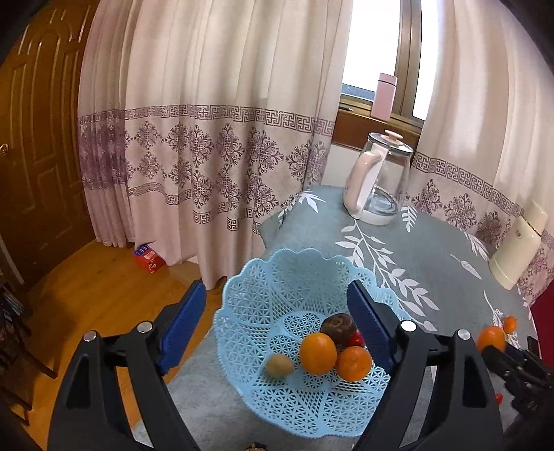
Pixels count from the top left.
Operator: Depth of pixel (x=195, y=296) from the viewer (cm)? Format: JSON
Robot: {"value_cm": 9.7}
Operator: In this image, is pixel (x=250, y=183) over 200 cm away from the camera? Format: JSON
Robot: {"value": false}
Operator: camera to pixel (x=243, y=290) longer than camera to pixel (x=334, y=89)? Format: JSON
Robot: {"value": false}
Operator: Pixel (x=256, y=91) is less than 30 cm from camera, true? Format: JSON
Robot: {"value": false}
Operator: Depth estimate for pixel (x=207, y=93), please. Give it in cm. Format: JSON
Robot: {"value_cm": 56.0}
